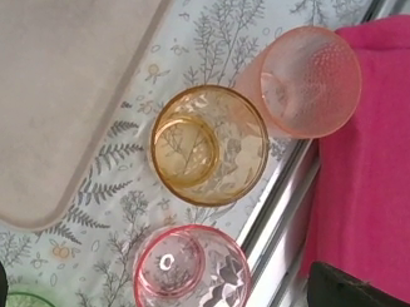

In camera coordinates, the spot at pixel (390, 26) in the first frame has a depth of 436 millimeters.
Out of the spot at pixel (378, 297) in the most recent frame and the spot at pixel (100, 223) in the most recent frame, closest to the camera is the spot at pixel (378, 297) in the most recent frame.
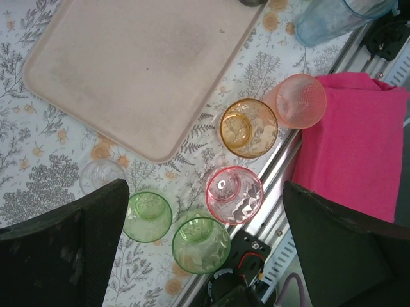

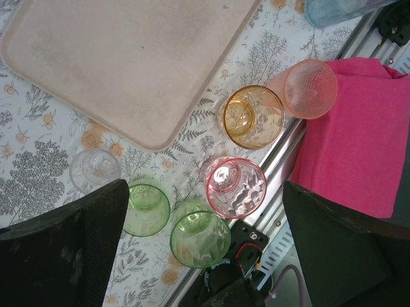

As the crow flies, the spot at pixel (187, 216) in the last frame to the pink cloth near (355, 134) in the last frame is 295 millimeters.
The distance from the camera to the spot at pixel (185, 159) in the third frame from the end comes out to 427 millimeters.
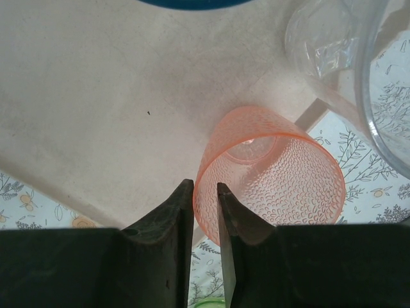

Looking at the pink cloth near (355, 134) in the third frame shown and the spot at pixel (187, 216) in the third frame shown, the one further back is the pink cloth near (355, 134) in the third frame shown.
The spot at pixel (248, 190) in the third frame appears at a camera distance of 382 millimeters.
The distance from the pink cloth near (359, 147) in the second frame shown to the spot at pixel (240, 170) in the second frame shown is 209 millimeters.
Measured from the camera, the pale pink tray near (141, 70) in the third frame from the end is 411 millimeters away.
